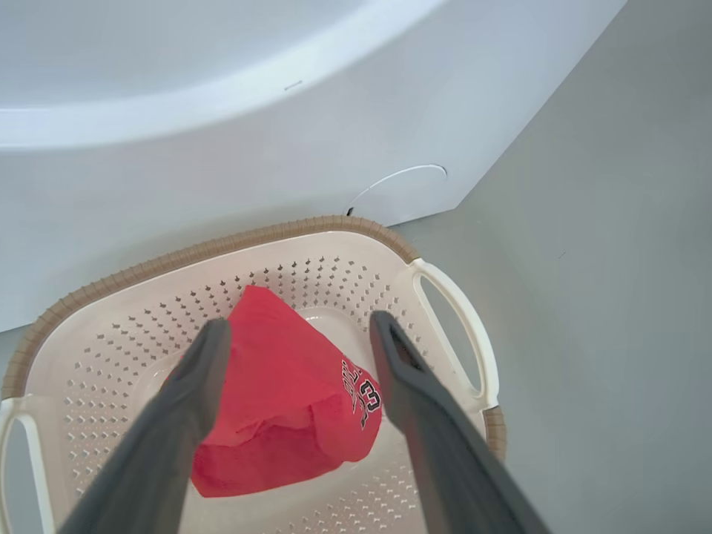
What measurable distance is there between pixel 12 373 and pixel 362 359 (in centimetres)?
27.1

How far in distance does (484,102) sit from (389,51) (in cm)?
11.3

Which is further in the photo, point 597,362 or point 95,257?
point 597,362

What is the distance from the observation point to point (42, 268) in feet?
0.769

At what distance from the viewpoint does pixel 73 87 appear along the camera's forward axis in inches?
5.91

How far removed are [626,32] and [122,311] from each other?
953mm

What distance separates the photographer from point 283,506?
306 millimetres

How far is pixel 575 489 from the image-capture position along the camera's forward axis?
374 millimetres

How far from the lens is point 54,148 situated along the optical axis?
15.8 cm

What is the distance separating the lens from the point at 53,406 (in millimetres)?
211

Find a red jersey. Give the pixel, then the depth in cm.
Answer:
(280, 400), 25.0 cm

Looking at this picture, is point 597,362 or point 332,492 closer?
point 332,492

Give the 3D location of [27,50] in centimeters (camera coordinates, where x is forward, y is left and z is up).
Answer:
(12.9, 13.6, 9.0)

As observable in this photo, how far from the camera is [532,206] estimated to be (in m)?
0.498

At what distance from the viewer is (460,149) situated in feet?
1.086

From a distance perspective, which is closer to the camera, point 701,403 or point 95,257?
point 95,257

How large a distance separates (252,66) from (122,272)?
0.159 meters

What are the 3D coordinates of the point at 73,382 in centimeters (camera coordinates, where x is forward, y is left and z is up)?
(23.0, 19.5, -8.1)
